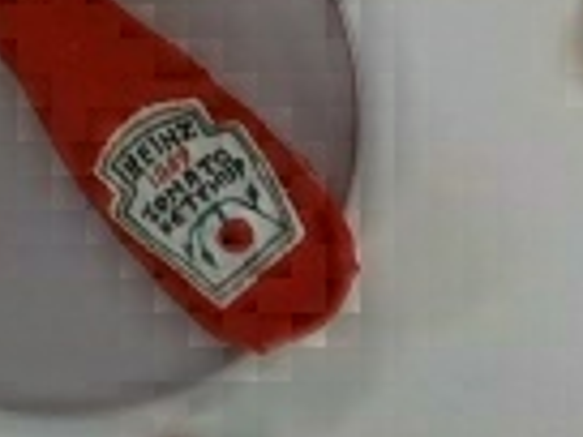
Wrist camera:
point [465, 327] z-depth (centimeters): 55
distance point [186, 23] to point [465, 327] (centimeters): 17
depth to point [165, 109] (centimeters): 50
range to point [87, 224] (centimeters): 55
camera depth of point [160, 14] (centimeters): 55
